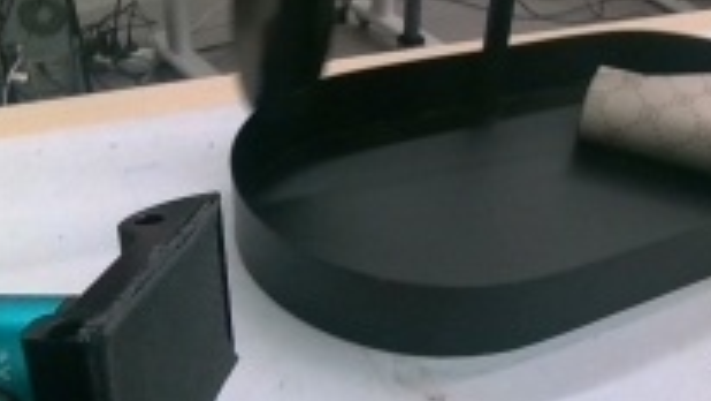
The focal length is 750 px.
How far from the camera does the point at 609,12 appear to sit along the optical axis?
2414 millimetres

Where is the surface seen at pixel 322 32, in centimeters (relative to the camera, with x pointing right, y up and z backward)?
(-1.2, 6.8, -30.9)

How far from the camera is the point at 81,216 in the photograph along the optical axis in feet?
0.99

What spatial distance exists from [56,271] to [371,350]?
118 millimetres

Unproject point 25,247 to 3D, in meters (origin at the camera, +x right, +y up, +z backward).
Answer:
(-0.121, -0.018, -0.286)

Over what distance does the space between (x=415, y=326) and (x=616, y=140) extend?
16.2cm

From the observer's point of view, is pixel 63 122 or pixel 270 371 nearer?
pixel 270 371

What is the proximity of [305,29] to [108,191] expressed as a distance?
4.12 inches

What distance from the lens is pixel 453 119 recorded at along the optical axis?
1.211 ft

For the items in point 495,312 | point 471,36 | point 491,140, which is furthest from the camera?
point 471,36

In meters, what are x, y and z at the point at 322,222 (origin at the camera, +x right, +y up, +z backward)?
(-0.012, -0.009, -0.298)

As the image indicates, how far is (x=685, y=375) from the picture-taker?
0.23m

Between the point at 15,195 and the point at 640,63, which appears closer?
the point at 15,195

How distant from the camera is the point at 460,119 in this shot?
0.37 meters

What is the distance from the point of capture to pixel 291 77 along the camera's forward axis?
315 millimetres

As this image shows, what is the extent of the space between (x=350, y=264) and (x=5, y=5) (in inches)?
55.03

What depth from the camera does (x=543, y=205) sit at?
1.028 ft

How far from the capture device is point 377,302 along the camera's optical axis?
23.1 centimetres

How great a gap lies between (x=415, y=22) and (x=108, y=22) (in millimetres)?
1010

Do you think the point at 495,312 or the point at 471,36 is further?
the point at 471,36

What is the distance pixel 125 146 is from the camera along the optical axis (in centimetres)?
34.7

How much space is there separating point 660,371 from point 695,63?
22.5 cm

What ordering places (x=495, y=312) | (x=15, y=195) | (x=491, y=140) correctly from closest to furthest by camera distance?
(x=495, y=312) → (x=15, y=195) → (x=491, y=140)
